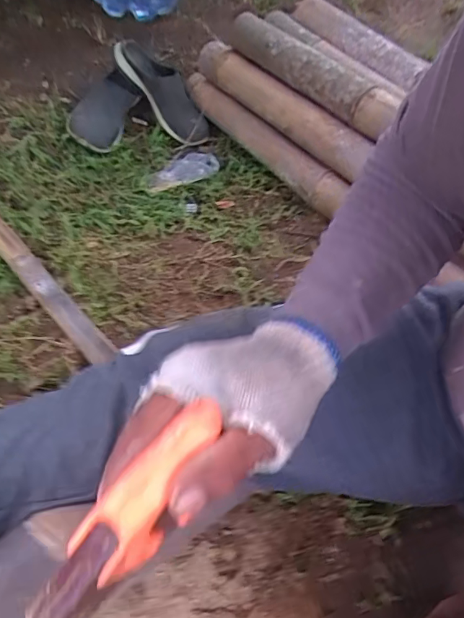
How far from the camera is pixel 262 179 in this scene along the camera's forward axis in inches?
37.87

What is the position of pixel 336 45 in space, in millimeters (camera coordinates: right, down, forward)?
(215, -541, 963)

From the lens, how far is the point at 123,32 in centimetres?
111.4

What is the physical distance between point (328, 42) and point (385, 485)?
2.942 ft

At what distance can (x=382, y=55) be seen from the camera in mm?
909

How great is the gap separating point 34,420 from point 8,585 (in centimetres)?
13.8

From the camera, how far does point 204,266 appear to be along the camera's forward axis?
763 millimetres

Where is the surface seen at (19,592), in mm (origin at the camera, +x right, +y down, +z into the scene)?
(-159, 212, 351)

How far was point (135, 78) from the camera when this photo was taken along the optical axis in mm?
1023

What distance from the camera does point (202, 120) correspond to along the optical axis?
98.6 cm

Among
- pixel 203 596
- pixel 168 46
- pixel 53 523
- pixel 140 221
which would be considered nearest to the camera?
pixel 53 523

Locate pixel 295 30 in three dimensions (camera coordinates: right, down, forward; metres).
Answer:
(0.133, -0.588, 0.989)

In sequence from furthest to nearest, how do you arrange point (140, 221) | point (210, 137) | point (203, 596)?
point (210, 137) > point (140, 221) > point (203, 596)

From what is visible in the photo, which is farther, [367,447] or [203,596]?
[203,596]

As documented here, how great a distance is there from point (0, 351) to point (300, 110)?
66.4 cm

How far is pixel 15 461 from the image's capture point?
16.88 inches

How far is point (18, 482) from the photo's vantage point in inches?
16.76

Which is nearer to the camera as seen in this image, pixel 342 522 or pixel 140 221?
pixel 342 522

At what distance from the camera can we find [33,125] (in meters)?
0.957

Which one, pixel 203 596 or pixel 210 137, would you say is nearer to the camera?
pixel 203 596

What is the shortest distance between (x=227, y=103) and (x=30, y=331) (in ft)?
2.170

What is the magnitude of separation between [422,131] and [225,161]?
29.62 inches

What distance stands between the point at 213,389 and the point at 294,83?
0.817 metres
